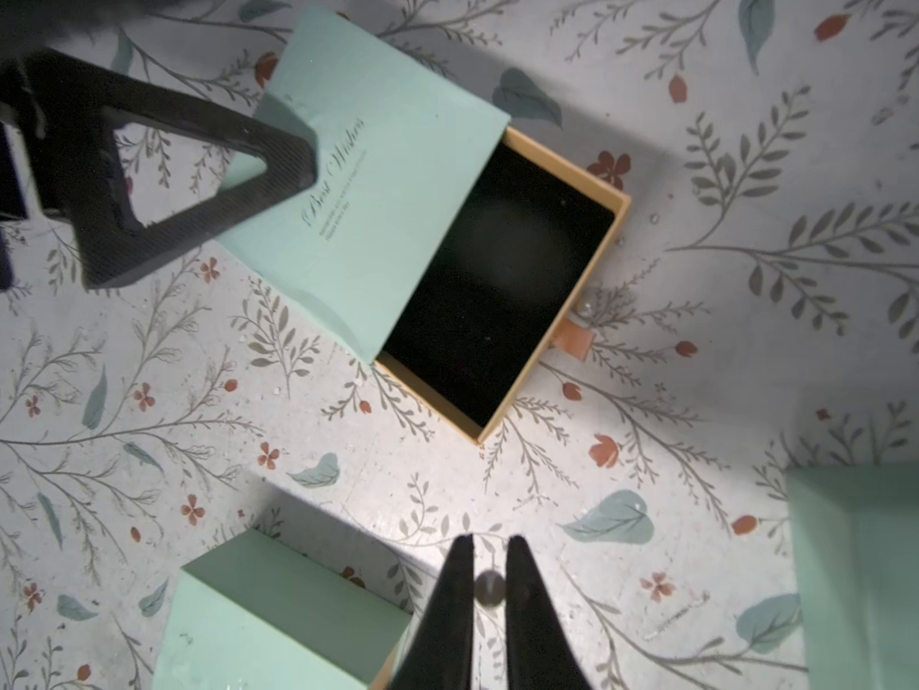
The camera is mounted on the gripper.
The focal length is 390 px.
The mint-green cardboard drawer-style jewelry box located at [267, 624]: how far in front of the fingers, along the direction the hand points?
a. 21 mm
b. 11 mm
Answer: a
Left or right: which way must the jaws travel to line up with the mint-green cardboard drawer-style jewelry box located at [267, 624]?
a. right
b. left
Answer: b
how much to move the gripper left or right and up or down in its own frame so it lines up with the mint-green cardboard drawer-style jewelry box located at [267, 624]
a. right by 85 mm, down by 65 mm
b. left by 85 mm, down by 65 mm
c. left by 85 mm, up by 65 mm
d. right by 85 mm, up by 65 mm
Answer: b
